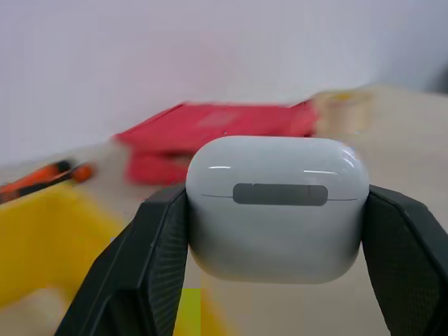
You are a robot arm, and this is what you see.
### Width across the closed white case, please. (Unit: mm) Leave out the unit.
48

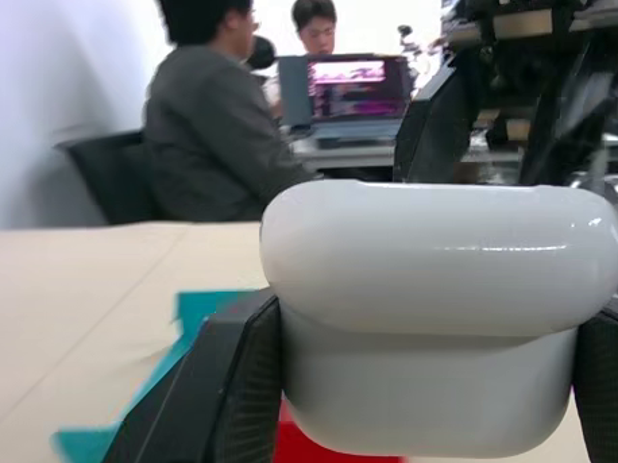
### Width across the case, please. (Unit: mm) Leave out the unit.
47

